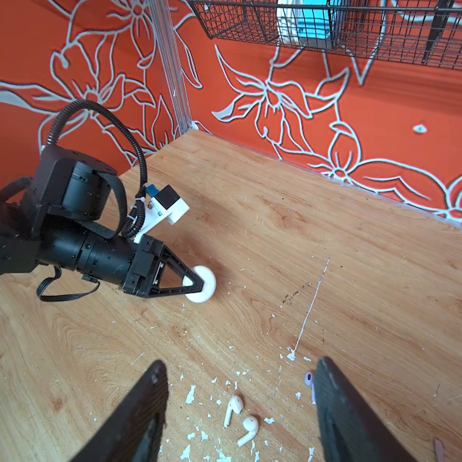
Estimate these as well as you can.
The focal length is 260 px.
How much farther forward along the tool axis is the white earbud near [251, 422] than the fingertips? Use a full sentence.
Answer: Along where the gripper points, the separation between its tips and the white earbud near [251, 422] is 0.11 meters.
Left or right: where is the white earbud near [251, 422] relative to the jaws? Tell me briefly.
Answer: The white earbud near [251, 422] lies to the gripper's right.
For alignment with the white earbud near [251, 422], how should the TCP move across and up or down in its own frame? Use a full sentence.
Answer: It's 0.01 meters right and 0.24 meters down in the gripper's frame.
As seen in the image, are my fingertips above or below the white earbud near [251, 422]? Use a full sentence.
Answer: The fingertips appear above the white earbud near [251, 422] in the image.
